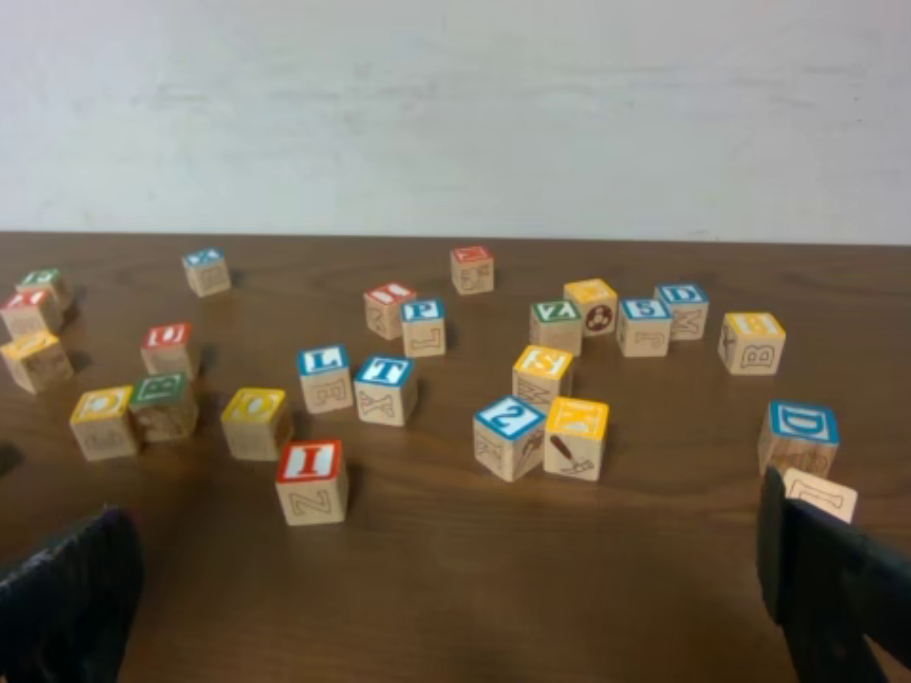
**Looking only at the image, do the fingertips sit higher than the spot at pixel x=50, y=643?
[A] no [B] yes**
B

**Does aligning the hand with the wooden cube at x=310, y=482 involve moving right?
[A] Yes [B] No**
B

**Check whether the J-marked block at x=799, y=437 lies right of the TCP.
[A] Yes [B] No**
A

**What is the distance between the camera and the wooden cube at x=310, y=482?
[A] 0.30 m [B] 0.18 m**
A

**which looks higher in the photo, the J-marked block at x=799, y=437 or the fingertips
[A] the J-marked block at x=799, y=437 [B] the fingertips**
A

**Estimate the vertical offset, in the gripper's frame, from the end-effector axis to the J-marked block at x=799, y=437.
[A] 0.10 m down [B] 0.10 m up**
A

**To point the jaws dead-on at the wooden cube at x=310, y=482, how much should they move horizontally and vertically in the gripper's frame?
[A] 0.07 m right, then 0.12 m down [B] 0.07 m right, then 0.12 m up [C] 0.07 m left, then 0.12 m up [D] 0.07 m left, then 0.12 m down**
D

